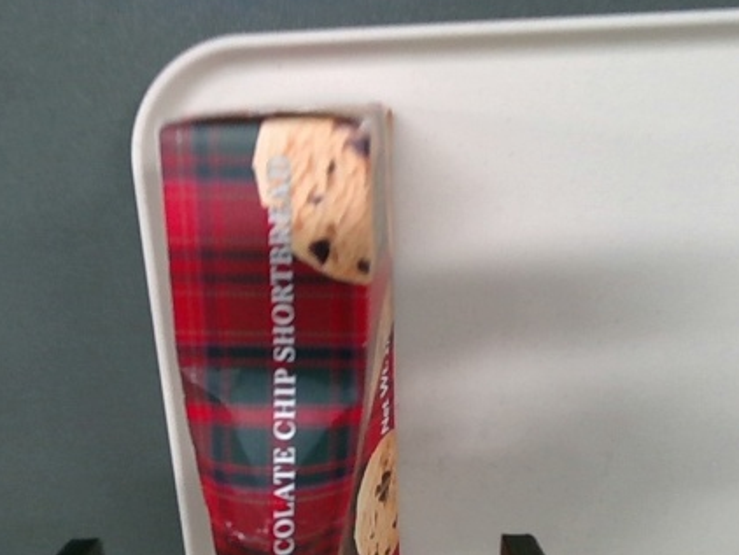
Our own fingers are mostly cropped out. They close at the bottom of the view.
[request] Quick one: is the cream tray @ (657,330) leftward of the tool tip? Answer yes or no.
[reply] no
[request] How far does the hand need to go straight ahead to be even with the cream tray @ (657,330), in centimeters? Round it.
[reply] About 6 cm along the axis.
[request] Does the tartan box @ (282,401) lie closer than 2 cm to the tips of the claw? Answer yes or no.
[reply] no
